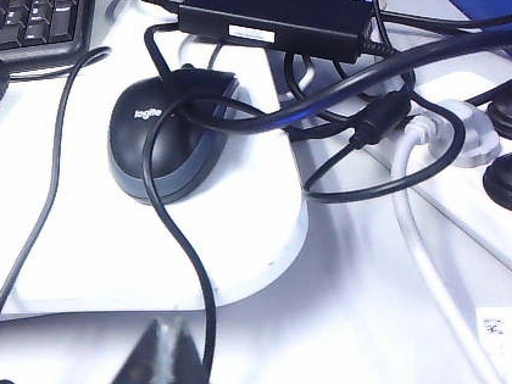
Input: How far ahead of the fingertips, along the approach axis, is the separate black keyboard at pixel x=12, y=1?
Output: Around 351 mm to go.
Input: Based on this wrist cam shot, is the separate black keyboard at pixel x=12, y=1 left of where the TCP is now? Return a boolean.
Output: True
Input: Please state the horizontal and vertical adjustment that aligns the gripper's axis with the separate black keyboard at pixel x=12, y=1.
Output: The gripper should go 160 mm left and 74 mm down.
